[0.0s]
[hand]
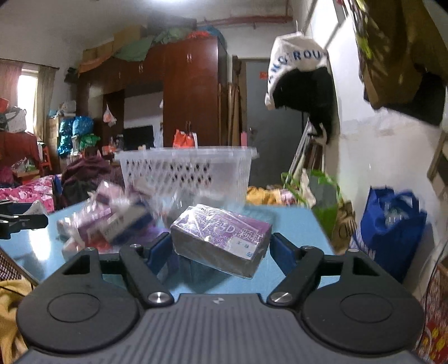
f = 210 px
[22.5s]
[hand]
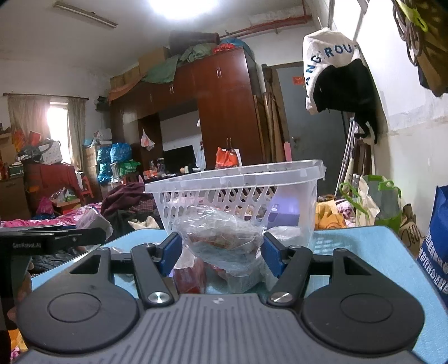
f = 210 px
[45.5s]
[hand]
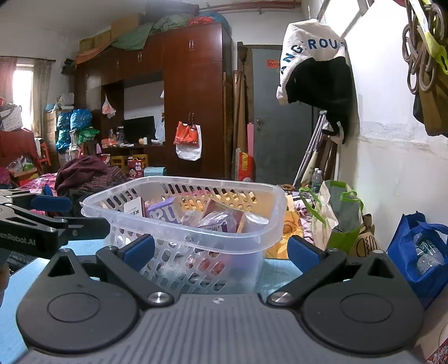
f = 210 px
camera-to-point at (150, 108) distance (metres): 2.92
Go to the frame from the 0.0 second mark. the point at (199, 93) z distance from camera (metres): 2.45
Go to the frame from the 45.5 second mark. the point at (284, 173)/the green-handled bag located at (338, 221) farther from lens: point at (284, 173)
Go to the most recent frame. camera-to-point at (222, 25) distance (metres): 1.98
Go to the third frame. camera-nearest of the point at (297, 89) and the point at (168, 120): point at (297, 89)
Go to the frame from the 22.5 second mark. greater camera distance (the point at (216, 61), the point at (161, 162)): point at (161, 162)
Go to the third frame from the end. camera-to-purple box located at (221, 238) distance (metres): 0.12
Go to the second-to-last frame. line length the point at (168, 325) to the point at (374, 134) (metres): 1.47
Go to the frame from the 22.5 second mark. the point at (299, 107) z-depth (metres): 2.43
